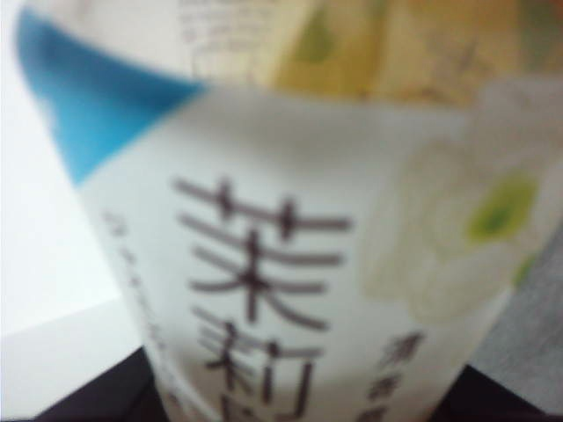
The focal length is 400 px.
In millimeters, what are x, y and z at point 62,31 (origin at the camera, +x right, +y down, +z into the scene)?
(-86, -69, 153)

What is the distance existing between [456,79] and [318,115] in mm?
120

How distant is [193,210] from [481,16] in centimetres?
19.1

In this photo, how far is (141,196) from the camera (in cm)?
7.0

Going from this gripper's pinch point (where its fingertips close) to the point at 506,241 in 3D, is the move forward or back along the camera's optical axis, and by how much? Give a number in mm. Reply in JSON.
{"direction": "forward", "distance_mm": 24}

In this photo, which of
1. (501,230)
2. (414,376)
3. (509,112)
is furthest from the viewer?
(509,112)

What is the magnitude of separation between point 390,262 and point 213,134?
0.114 feet

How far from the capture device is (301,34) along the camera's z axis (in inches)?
6.58

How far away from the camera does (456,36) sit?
185mm

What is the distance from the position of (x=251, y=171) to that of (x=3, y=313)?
0.525 m

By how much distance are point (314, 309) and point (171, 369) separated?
0.048 metres

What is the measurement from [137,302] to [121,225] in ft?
0.079

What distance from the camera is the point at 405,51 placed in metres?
0.179

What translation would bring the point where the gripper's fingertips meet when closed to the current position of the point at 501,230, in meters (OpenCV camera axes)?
(0.074, -0.023, 0.017)

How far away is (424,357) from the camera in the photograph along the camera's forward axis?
0.273 feet

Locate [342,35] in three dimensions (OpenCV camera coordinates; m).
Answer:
(0.023, -0.074, 0.169)

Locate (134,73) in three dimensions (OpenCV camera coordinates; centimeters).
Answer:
(-5.2, -4.7, 13.5)

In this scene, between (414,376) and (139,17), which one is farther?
(139,17)

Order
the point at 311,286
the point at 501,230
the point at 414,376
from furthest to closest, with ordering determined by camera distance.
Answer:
the point at 501,230 > the point at 414,376 > the point at 311,286

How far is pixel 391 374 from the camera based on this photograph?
0.077 m

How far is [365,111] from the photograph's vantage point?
11.7 centimetres

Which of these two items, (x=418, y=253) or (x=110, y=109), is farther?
(x=110, y=109)

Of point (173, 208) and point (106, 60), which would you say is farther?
point (106, 60)

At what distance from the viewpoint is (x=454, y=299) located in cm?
11.9

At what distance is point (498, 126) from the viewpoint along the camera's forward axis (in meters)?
0.158

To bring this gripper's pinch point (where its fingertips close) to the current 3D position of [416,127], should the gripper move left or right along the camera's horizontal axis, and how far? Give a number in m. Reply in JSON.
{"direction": "right", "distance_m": 0.038}

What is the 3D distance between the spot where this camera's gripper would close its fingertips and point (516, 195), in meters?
0.087
